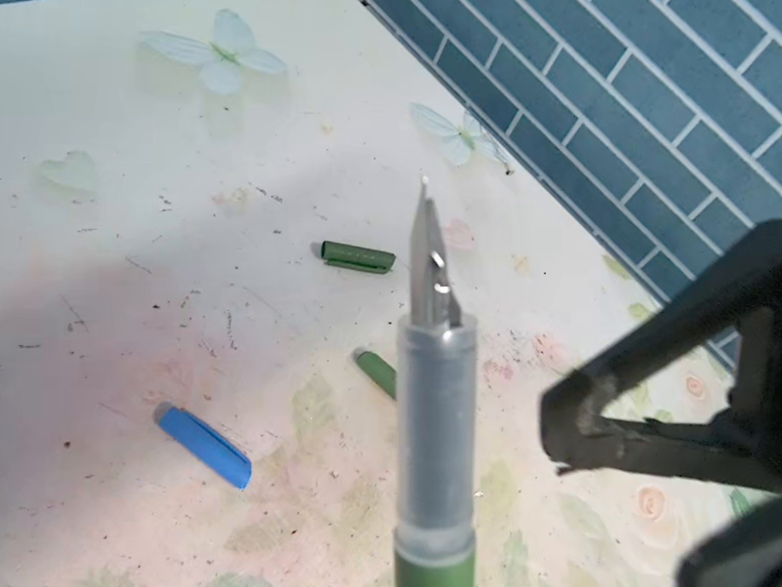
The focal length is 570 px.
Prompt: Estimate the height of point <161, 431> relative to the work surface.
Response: about 0.0 centimeters

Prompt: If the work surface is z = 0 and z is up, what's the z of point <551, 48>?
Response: about 7.4 centimeters

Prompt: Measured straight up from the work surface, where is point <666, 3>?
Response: about 17.2 centimeters

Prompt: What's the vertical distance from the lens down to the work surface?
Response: about 33.1 centimeters

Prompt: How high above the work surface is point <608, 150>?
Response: about 4.1 centimeters

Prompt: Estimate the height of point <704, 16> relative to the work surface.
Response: about 18.5 centimeters

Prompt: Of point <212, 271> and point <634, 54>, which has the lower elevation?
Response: point <212, 271>

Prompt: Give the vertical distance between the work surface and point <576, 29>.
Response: about 10.5 centimeters

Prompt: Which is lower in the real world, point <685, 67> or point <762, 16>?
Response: point <685, 67>

